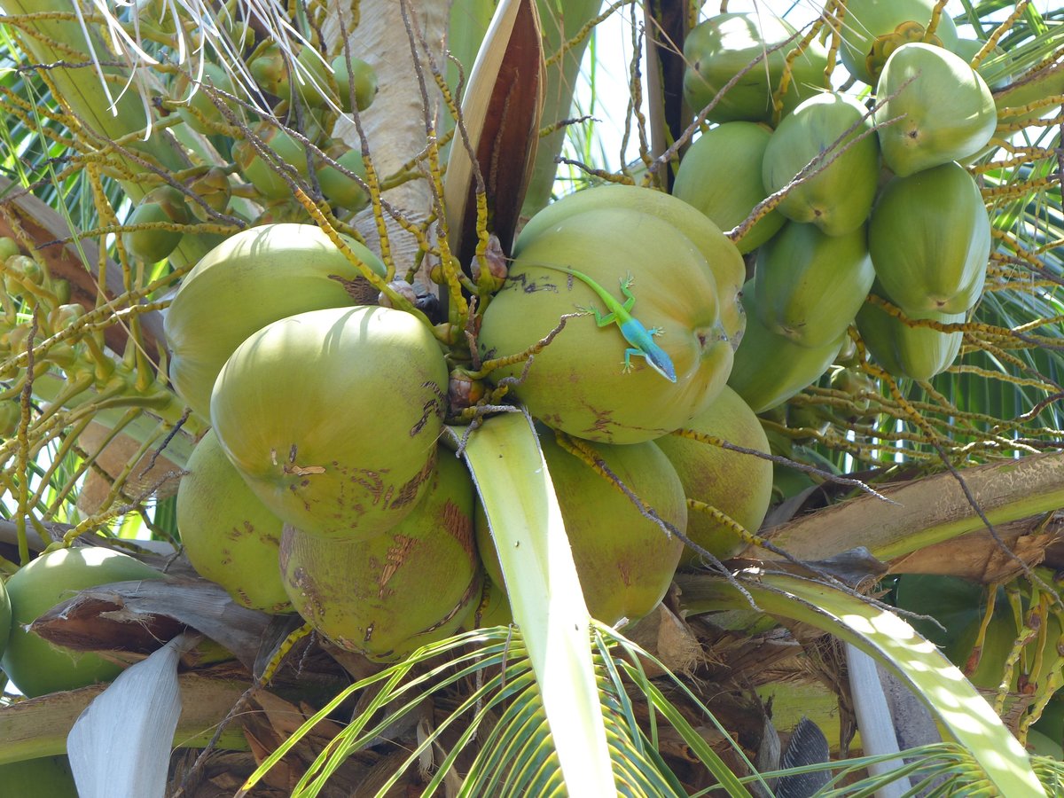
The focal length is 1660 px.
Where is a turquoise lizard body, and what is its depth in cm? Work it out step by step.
Position in the image: (624, 324)
Endpoints: (543, 262), (675, 381)
Apparent size = √((675 - 543)² + (381 - 262)²) = 178 px
Real size ≈ 15.3 cm
Depth = focal length · real size / apparent size = 1660 · 15.3 / 178 = 142.7 cm
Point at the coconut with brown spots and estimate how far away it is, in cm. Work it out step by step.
Position in the image: (601, 351)
Endpoints: (493, 300), (731, 351)
Apparent size = √((731 - 493)² + (351 - 300)²) = 243 px
Real size ≈ 21.9 cm
Depth = focal length · real size / apparent size = 1660 · 21.9 / 243 = 149.6 cm
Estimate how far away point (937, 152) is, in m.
1.681
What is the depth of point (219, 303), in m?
1.524
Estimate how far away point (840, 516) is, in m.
1.853
